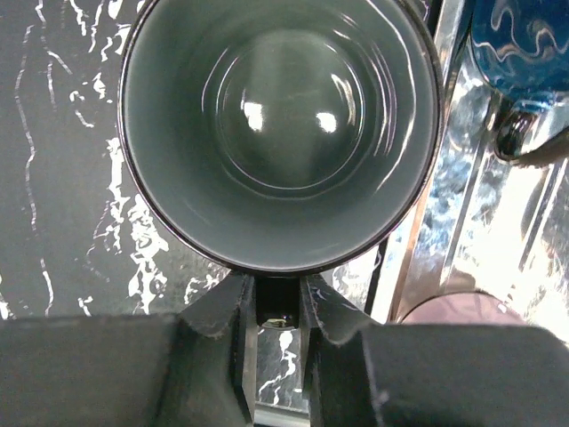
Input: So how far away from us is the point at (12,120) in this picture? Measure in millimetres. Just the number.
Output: 220
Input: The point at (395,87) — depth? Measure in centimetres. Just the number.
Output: 11.1
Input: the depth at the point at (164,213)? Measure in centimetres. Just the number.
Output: 10.3
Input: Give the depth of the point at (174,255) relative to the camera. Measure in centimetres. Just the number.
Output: 23.7
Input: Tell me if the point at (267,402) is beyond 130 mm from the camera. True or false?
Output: True
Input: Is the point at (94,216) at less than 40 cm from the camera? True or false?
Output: True
